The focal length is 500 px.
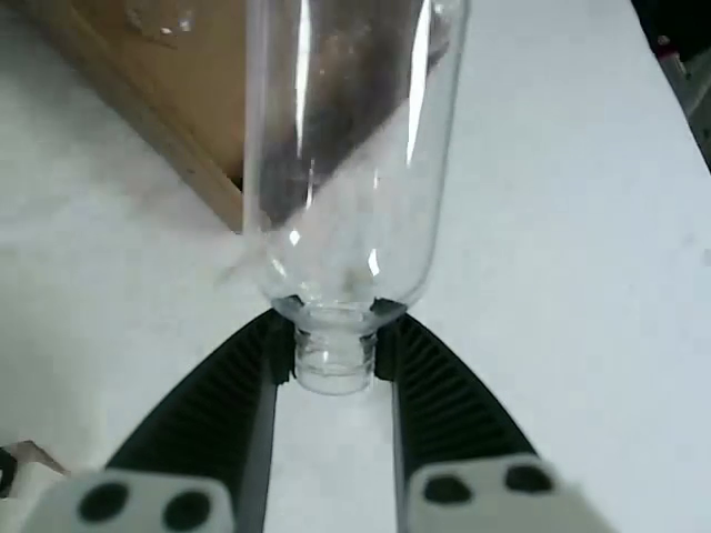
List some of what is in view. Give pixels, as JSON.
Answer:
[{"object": "clear plastic bottle", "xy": [343, 167]}]

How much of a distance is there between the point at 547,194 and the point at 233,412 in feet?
1.122

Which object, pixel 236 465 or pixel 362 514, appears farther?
pixel 362 514

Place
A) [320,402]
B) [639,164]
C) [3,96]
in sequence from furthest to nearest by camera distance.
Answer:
[639,164] → [320,402] → [3,96]

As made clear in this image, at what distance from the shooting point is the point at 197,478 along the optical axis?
8.0 centimetres

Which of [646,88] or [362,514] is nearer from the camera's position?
[362,514]

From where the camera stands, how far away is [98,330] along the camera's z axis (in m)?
0.247

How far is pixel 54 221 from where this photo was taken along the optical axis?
240 millimetres

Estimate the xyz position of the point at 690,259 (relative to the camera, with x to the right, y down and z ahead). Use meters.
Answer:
(0.295, -0.007, 0.461)

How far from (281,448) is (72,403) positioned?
10.8 cm

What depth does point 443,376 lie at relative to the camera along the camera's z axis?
11.0 centimetres

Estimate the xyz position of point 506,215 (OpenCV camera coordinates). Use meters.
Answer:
(0.100, -0.037, 0.363)

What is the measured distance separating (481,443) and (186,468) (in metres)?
0.051

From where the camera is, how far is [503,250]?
359 millimetres

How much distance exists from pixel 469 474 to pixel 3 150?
25.4 centimetres

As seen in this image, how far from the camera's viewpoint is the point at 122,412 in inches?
9.86

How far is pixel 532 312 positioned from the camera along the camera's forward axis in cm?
36.8

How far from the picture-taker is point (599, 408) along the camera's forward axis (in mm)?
397
